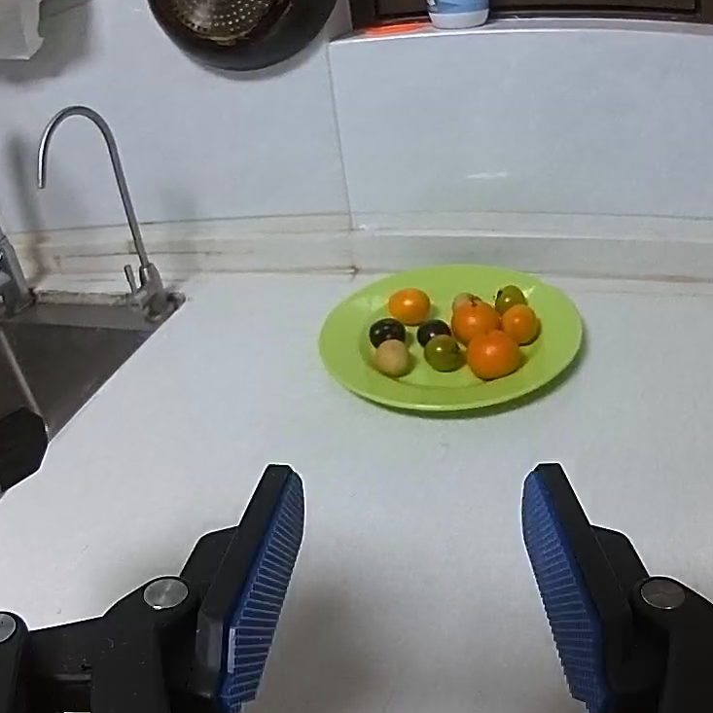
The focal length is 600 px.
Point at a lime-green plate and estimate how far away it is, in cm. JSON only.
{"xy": [422, 388], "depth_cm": 44.3}
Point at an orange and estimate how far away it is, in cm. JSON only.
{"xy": [492, 353], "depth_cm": 43.6}
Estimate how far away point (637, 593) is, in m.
0.075
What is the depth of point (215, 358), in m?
0.524
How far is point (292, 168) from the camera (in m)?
0.620
